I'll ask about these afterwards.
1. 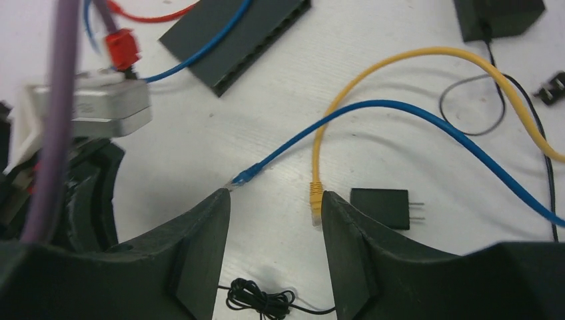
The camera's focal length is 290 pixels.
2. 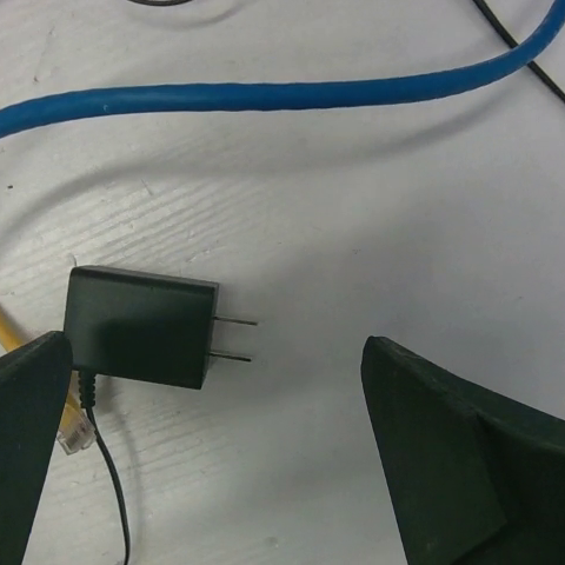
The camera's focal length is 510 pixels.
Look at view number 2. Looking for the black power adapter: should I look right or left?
left
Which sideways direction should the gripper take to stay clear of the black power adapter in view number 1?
left
